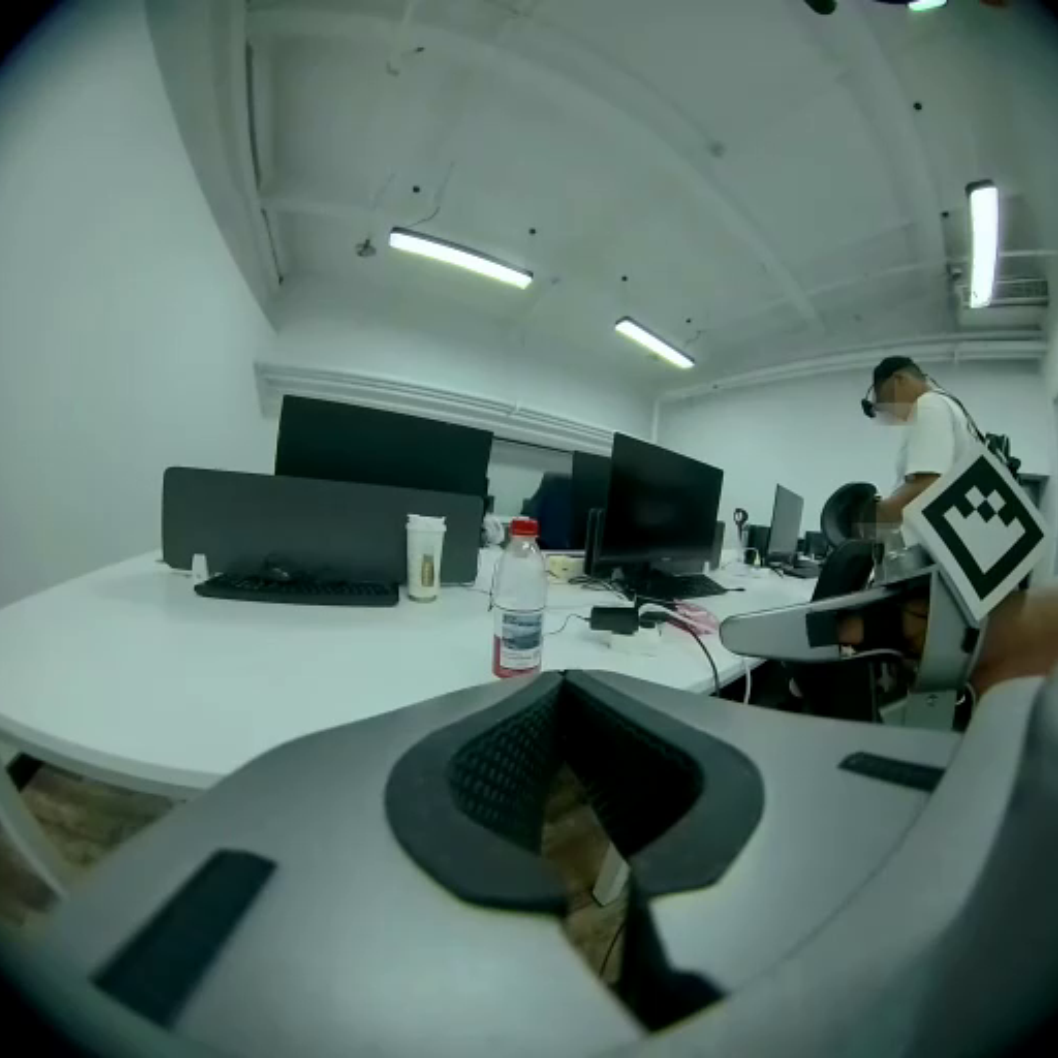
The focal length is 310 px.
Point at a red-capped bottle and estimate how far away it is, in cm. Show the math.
Position in the image: (517, 606)
Edges: (492, 597), (546, 597)
Span in pixels = 546 - 492 = 54 px
Actual span ≈ 6.1 cm
Distance from the camera = focal length × actual span / span in pixels = 310 × 6.1 / 54 = 35.0 cm
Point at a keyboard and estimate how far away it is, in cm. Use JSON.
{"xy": [298, 594], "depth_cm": 52.2}
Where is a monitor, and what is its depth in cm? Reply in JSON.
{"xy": [379, 443], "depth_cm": 77.2}
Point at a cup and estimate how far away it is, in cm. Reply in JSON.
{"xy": [424, 558], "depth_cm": 64.2}
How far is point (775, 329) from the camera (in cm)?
275.4
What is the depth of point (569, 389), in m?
3.623
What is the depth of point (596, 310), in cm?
301.2
